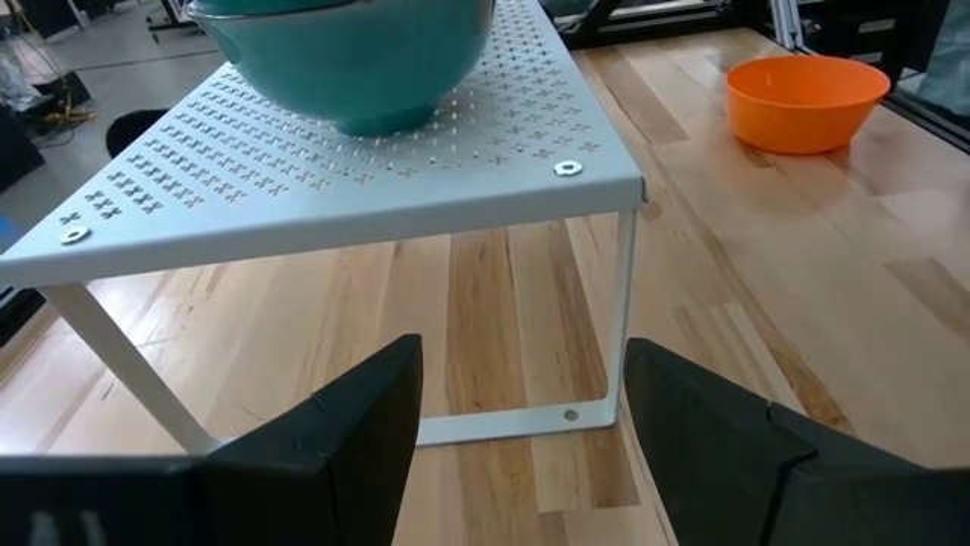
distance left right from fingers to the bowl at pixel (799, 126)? right: 23 cm
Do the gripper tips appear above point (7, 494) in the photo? yes
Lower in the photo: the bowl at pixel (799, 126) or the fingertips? the fingertips
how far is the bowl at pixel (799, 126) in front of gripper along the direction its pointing about 30 cm
